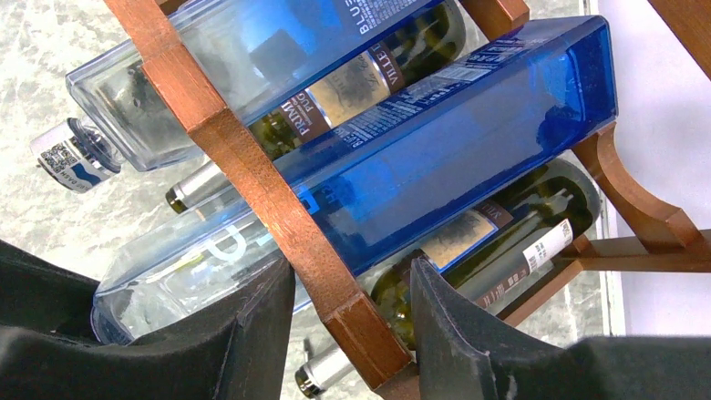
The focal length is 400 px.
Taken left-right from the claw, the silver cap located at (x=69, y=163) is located 139 mm left.
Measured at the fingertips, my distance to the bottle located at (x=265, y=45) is 125 mm.
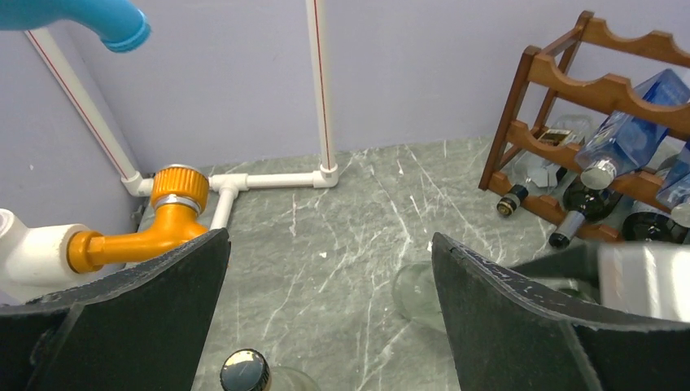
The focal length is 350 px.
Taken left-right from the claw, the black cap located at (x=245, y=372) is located 53 mm left.
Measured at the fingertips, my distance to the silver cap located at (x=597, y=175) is 443 mm.
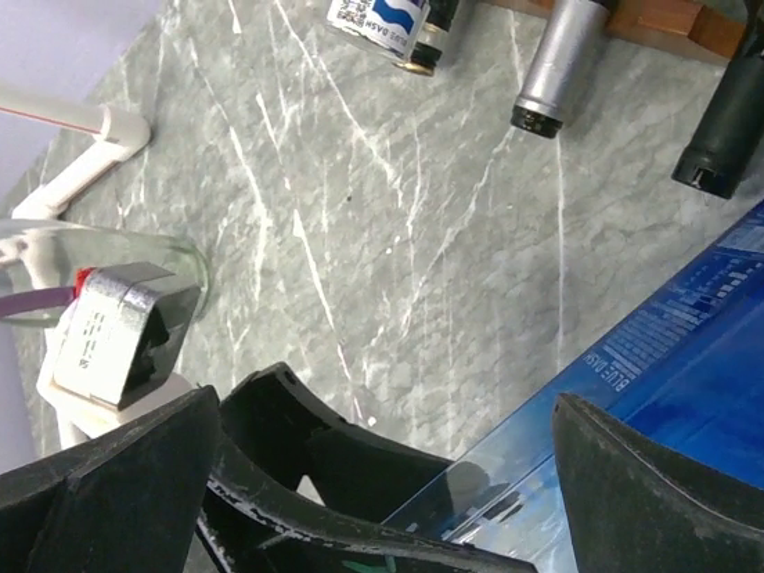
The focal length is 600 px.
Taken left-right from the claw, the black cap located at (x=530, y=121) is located 72 mm right.
